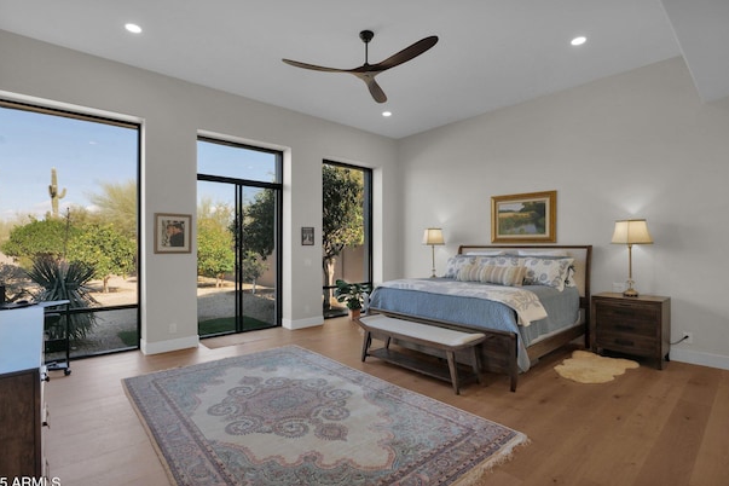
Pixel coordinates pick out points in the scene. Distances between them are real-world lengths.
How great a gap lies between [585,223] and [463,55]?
2.56m

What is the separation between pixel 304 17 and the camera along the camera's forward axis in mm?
3188

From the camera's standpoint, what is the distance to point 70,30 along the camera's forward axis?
11.1 ft

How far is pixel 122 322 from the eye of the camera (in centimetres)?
424

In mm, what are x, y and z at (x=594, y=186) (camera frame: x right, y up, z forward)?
(2822, 690, 4545)

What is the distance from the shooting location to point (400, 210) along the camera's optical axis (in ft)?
22.7

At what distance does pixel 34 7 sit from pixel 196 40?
1235mm

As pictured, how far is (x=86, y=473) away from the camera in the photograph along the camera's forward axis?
6.48 feet

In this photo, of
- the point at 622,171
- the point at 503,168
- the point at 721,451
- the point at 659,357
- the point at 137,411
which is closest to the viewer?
the point at 721,451

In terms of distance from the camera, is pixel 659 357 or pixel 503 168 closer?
pixel 659 357

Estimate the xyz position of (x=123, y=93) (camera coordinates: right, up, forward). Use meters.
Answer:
(-2.64, 1.64, 4.01)

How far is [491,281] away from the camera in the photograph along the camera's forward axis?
4.40 meters

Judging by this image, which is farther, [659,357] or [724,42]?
[659,357]

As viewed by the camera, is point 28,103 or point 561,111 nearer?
point 28,103

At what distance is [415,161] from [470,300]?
3697mm

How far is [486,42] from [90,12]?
11.6ft

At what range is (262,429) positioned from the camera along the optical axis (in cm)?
242

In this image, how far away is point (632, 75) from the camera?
4.24 meters

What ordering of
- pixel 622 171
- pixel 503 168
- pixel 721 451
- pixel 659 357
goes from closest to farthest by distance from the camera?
pixel 721 451 < pixel 659 357 < pixel 622 171 < pixel 503 168

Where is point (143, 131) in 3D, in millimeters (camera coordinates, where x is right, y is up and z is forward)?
(-2569, 1297, 4235)

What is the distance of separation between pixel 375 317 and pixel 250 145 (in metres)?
3.12

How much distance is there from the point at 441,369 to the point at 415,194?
377 cm

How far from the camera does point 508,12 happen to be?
3119mm
